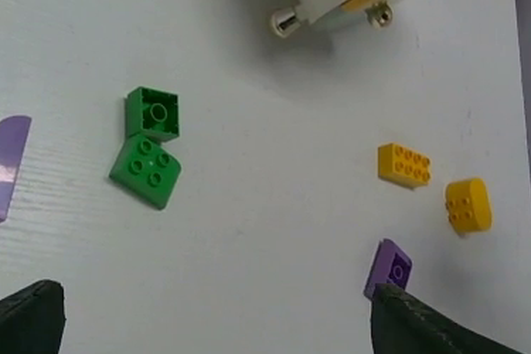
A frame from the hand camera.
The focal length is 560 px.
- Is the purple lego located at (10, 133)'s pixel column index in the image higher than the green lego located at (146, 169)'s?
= no
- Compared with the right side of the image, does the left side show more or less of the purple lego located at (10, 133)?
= more
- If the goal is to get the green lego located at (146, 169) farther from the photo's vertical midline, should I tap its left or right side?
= right
